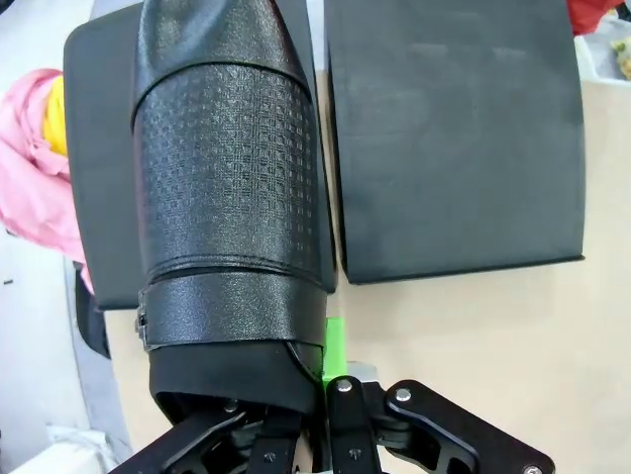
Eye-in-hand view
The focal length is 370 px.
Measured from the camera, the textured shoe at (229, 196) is 103 millimetres away.
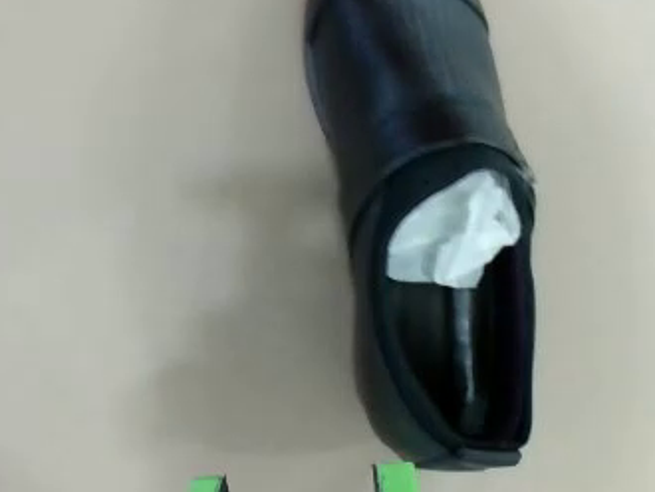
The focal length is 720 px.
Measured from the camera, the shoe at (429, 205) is 258 millimetres away.
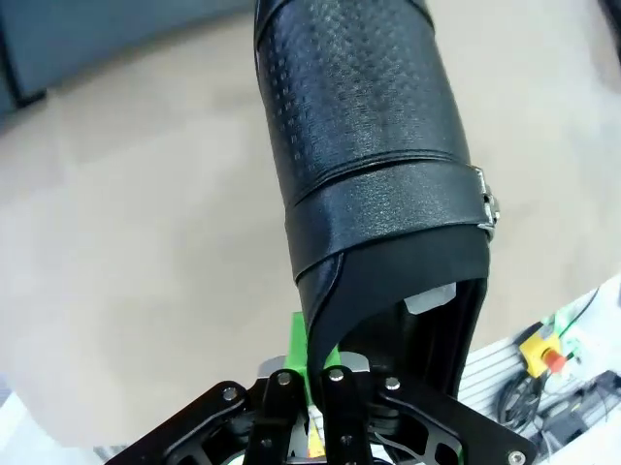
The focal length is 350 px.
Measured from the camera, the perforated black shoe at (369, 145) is 102 millimetres away.
